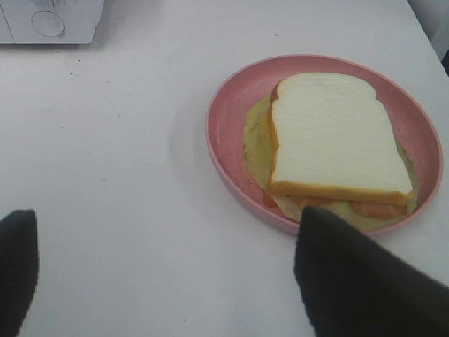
would 500 mm of forward travel leave the gripper short of the pink plate at [225, 111]
Answer: No.
What direction, left or right, puts the gripper in line with the pink plate at [225, 111]?
Answer: Right for the pink plate at [225, 111].
